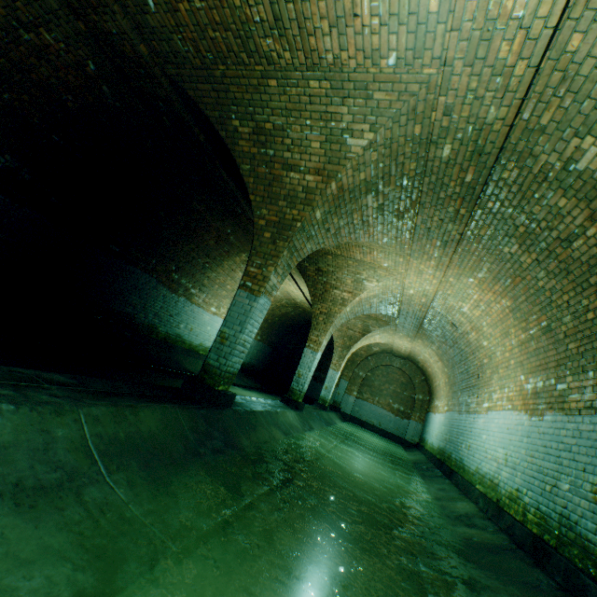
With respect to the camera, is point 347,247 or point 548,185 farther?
point 347,247

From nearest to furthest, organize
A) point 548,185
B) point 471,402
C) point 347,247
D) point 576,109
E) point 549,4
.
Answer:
point 549,4
point 576,109
point 548,185
point 347,247
point 471,402

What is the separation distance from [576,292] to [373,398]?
598 inches

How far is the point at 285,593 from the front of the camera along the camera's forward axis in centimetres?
203

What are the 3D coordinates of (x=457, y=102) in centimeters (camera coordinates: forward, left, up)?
(330, -176, 217)

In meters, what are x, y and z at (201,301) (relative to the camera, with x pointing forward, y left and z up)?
(11.34, 3.70, -0.12)

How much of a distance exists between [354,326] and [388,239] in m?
7.73

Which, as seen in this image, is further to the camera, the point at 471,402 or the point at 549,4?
the point at 471,402

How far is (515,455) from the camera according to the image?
5.10 m

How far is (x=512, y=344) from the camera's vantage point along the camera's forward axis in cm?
608

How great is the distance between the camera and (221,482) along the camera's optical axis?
2.91m

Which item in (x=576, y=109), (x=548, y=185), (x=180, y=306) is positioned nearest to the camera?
(x=576, y=109)

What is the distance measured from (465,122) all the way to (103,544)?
4.88 metres

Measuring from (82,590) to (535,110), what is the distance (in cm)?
511

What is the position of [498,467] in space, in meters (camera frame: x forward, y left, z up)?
(5.59, -3.75, -3.17)

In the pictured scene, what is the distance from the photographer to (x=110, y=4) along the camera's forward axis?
3.88m

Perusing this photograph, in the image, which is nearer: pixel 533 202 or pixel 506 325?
pixel 533 202

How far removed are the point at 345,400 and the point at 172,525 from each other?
55.6ft

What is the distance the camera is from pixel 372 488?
226 inches

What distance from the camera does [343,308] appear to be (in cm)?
933

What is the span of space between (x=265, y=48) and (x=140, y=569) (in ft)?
16.6

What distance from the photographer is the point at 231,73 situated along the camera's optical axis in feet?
13.9

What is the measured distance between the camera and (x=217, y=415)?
4230 mm
